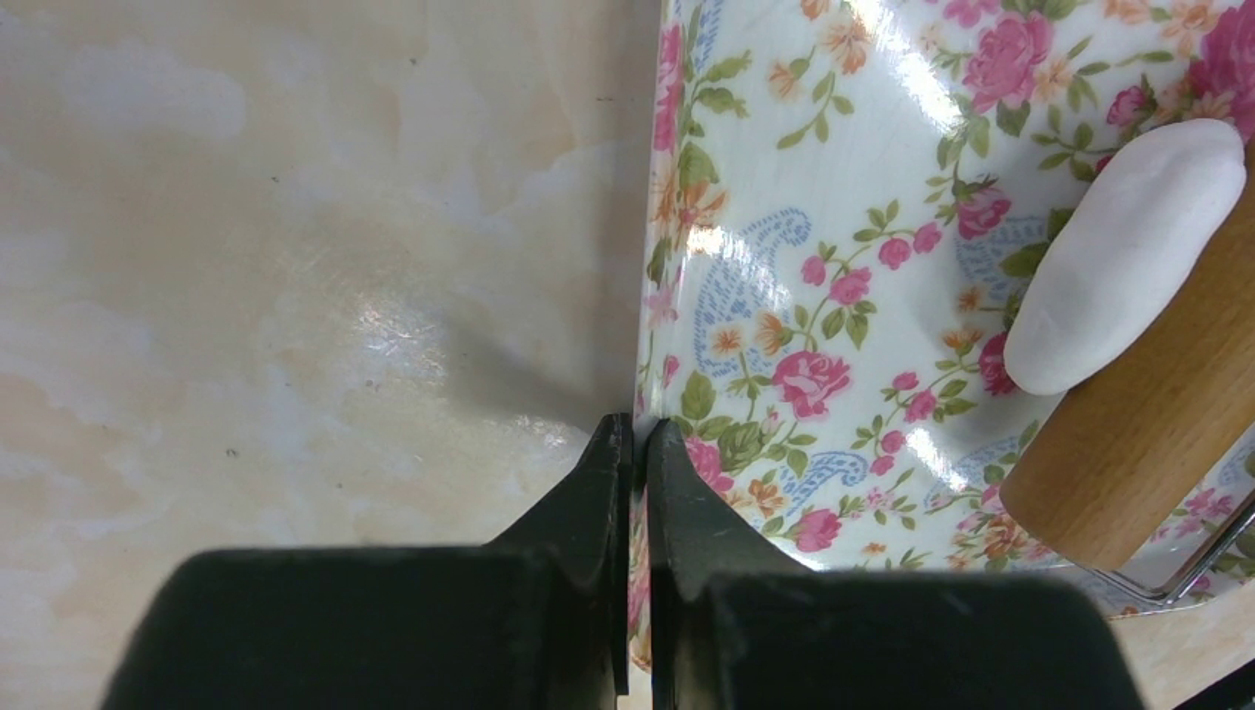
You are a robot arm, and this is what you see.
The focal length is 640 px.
I'm wondering whether the white dough at 1161,198 is less wide than 45 mm.
Options: Yes | No
-> Yes
I want to know how far the wooden rolling pin at 1147,422 is from the white dough at 1161,198.
Options: 47 mm | 31 mm
-> 47 mm
Can you tell how far the white dough at 1161,198 is from the camera?
Options: 121 mm | 219 mm | 67 mm
-> 121 mm
How much distance separates the camera from the wooden rolling pin at 1147,422?
Options: 134 mm | 73 mm | 40 mm | 22 mm
-> 134 mm
